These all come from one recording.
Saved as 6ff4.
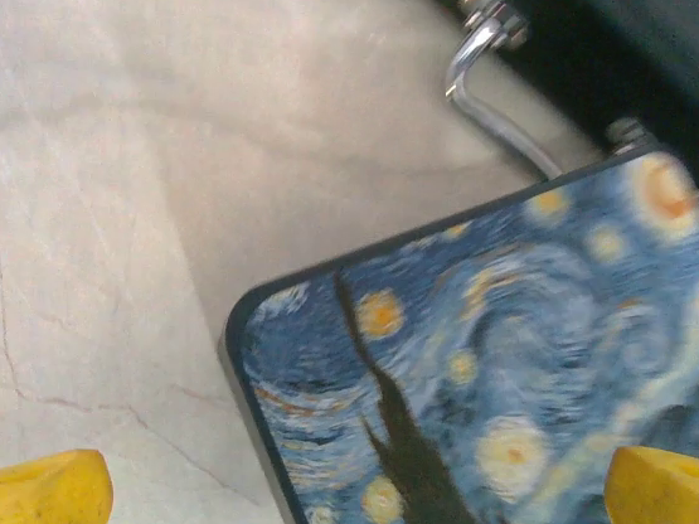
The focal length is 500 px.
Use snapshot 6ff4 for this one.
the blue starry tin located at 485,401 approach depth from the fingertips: 1.6 inches
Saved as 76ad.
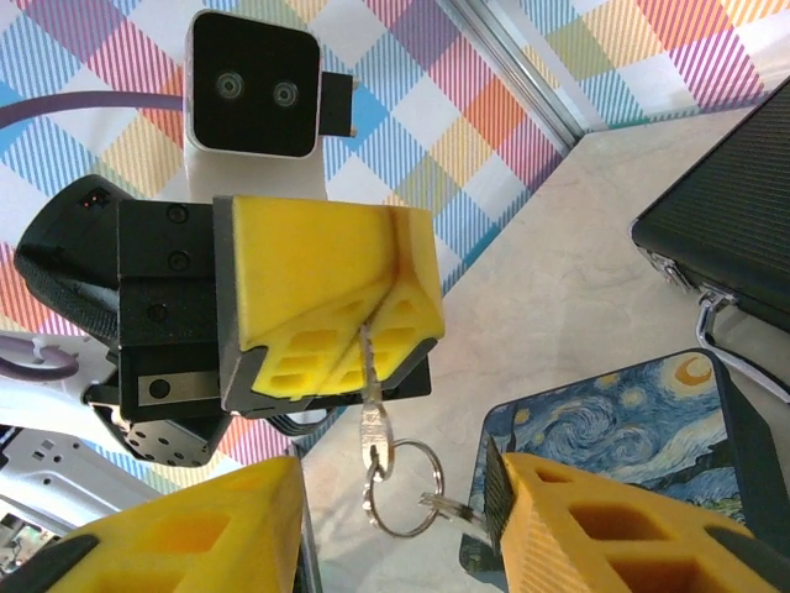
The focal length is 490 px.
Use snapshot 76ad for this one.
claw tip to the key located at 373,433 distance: 0.5 inches
